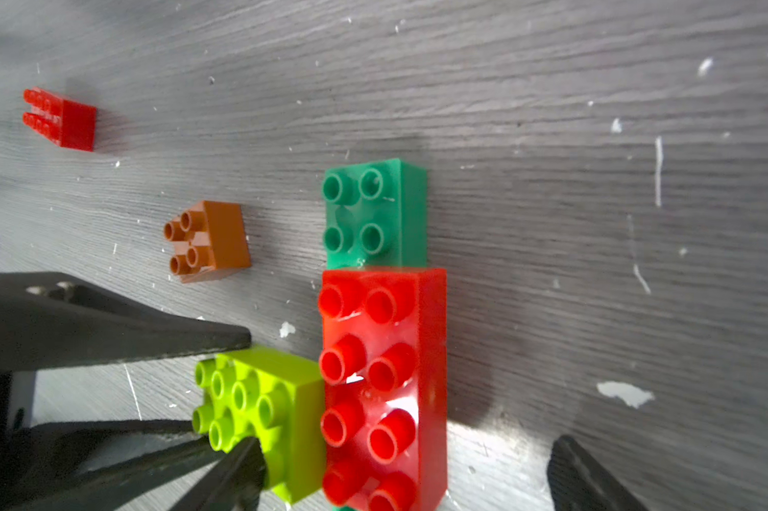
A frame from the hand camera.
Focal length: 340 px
Q: Before grasping the dark green brick at column 374, row 195, does the gripper need to go left?
A: Yep.
Q: In the wrist cam view, is the dark green brick at column 374, row 195 up or down from where the gripper points, and by how much? Roughly is fine.
A: About 6 centimeters up.
Q: How far forward must the end effector still travel before its fingertips come level with the dark green brick at column 374, row 195? Roughly is fine.
A: 4 centimeters forward.
